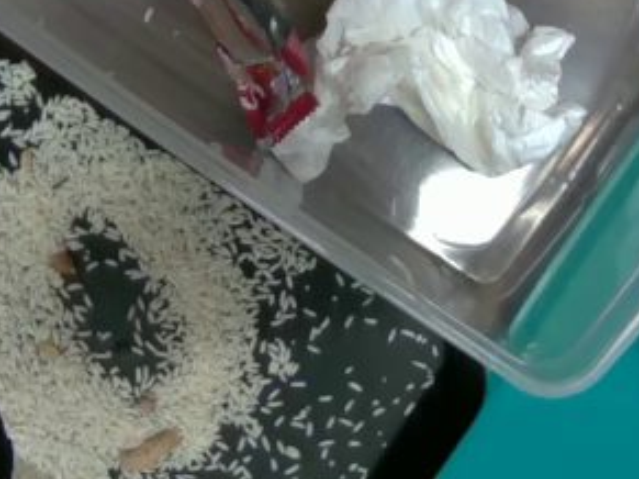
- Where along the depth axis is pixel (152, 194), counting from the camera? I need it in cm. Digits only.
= 31.3
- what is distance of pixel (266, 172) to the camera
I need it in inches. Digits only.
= 10.8
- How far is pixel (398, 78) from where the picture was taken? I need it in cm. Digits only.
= 26.5
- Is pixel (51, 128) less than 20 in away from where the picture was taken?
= Yes.
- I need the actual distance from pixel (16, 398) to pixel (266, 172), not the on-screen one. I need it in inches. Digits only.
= 6.2
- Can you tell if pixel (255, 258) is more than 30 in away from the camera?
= No.
